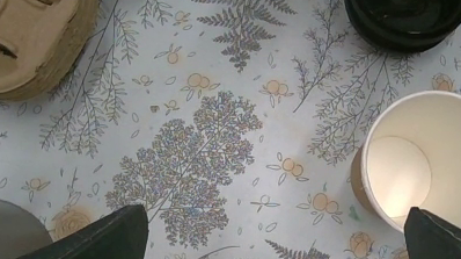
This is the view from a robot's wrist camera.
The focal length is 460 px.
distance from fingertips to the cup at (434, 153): 0.22 m
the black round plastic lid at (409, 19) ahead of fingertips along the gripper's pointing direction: 0.22 m
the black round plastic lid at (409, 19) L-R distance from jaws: 0.10 m right
